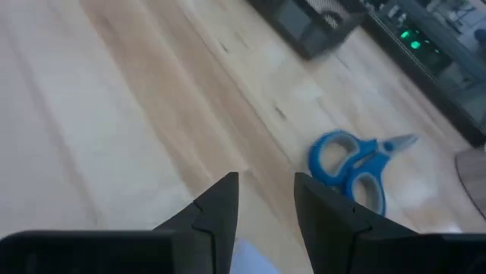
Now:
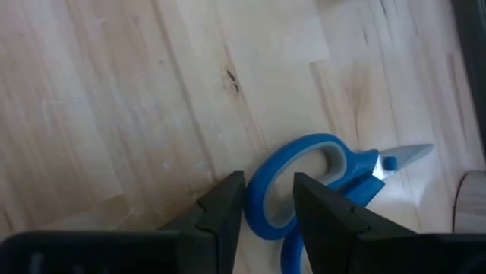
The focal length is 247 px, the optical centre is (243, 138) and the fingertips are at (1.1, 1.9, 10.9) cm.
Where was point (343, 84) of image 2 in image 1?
[338, 106]
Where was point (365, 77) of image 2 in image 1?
[350, 102]
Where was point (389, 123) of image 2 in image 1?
[377, 125]
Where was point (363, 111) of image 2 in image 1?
[357, 119]
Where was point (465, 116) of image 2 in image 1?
[434, 118]
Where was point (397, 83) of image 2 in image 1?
[371, 103]
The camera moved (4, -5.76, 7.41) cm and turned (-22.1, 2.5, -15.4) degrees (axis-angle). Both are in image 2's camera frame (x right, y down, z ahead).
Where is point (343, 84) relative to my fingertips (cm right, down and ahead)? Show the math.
Match in image 1: (338, 106)
Lens distortion: small
With the camera's turn undone = (338, 106) rotated by (22.1, -2.5, 15.4) degrees = (355, 31)
Parallax in y = 31 - 84 = -53 px
Pixels from centre = 31 - 138 = -107 px
Depth = (focal length × move down - pixels from centre × move ahead) / parallax = (247 × (-5.76) - (-107) × 7.41) / (-53) = (-1422.72 - (-792.87)) / (-53) = -629.85 / (-53) = 11.9 cm
Right of the camera = (x - centre x) × depth / focal length = (343 - 243) × 11.9 / 247 = 4.8 cm
Down from the camera = (y - centre y) × depth / focal length = (84 - 138) × 11.9 / 247 = -2.6 cm
From the fingertips = (right, down, depth) - fingertips = (4.8, -2.6, 11.9) - (1.1, 1.9, 10.9) = (3.7, -4.5, 1.0) cm
If I closed now, would that point be between the fingertips? no
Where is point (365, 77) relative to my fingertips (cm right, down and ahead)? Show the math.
Match in image 1: (350, 102)
Lens distortion: small
With the camera's turn undone = (350, 102) rotated by (22.1, -2.5, 15.4) degrees = (369, 30)
Parallax in y = 30 - 77 = -47 px
Pixels from centre = 30 - 138 = -108 px
Depth = (focal length × move down - pixels from centre × move ahead) / parallax = (247 × (-5.76) - (-108) × 7.41) / (-47) = (-1422.72 - (-800.28)) / (-47) = -622.44 / (-47) = 13.2 cm
Right of the camera = (x - centre x) × depth / focal length = (365 - 243) × 13.2 / 247 = 6.5 cm
Down from the camera = (y - centre y) × depth / focal length = (77 - 138) × 13.2 / 247 = -3.3 cm
From the fingertips = (right, down, depth) - fingertips = (6.5, -3.3, 13.2) - (1.1, 1.9, 10.9) = (5.4, -5.2, 2.3) cm
If I closed now, would that point be between the fingertips? no
